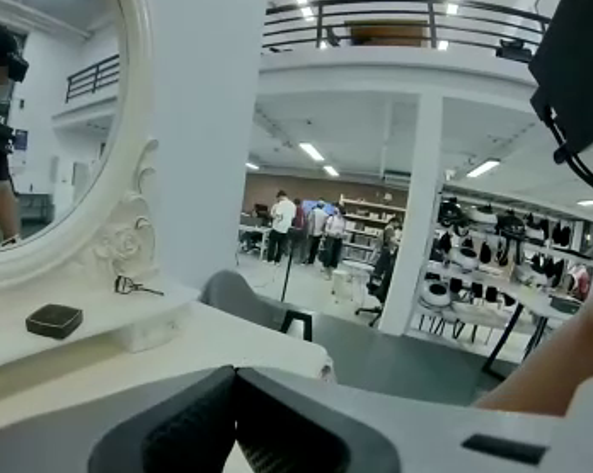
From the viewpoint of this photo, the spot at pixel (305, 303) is 11.8 feet away.
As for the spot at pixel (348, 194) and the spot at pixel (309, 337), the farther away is the spot at pixel (348, 194).
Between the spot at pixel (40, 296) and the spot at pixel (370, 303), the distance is 13.2 feet.
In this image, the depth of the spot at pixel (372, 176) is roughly 16.5 feet.
